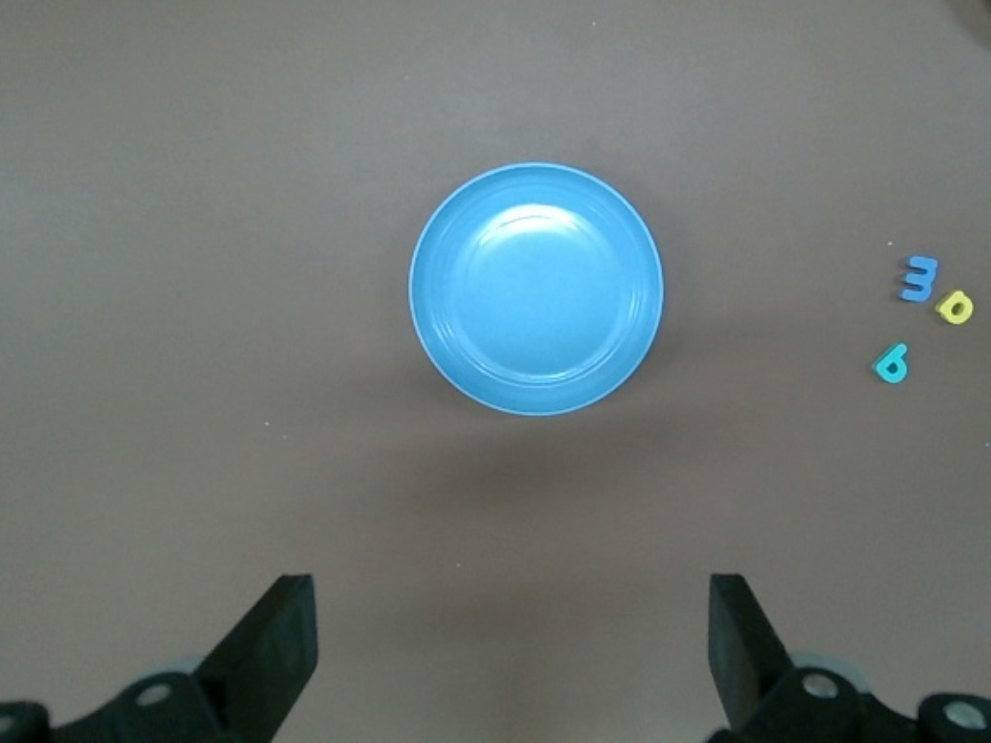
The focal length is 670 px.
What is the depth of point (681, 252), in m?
0.543
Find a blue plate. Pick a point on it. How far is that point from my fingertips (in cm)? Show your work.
Where the fingertips would meet: pixel (515, 589), depth: about 16.4 cm
Blue plate: pixel (535, 269), depth: about 53.6 cm
Ahead = object depth - fingertip depth = 53.6 - 16.4 = 37.2 cm
Right of the fingertips: about -0.7 cm
Down from the fingertips: about -11.6 cm
Straight-line distance = sqrt(ahead^2 + right^2 + down^2) = sqrt(37.2^2 + (-0.7)^2 + (-11.6)^2) = 39.0 cm
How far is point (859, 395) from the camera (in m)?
0.568
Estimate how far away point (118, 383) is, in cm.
54.7
